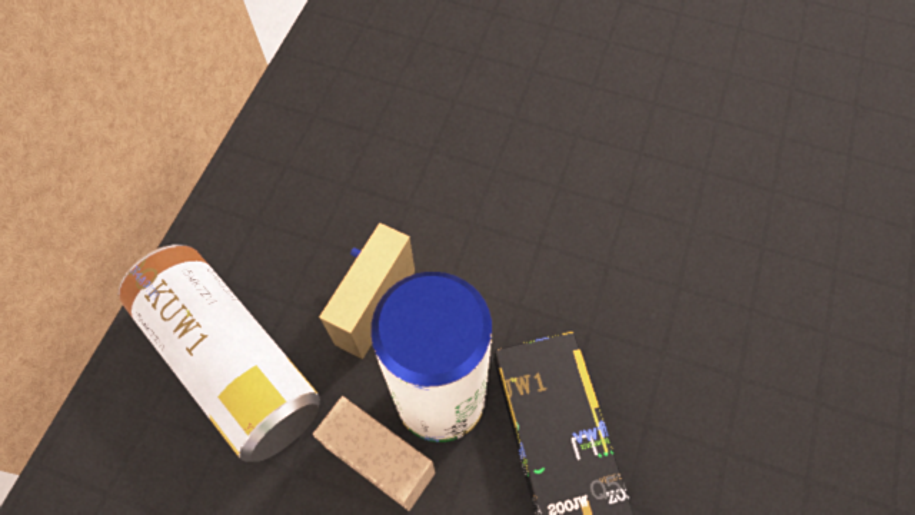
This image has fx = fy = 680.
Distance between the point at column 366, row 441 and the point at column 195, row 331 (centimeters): 11.4
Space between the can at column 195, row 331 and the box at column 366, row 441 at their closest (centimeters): 1.3
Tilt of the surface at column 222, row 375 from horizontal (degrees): 12
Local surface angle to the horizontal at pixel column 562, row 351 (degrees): 0
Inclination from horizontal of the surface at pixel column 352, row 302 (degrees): 0
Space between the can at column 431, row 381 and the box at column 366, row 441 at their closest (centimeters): 1.1
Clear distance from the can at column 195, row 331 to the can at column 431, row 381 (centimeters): 4.2
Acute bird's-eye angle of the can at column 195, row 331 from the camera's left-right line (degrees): 47
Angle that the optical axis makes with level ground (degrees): 64
